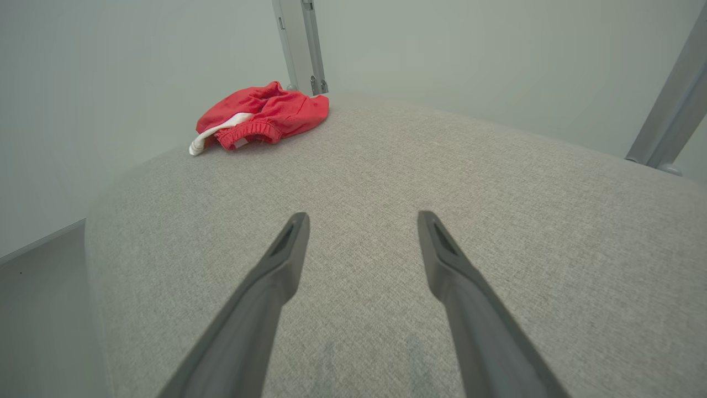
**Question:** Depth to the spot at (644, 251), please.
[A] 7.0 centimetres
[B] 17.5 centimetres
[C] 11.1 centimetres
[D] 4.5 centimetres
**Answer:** [B]

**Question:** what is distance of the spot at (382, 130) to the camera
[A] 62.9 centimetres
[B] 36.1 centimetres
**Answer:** [B]

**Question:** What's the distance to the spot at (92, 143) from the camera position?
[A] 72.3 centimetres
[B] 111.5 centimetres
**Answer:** [A]

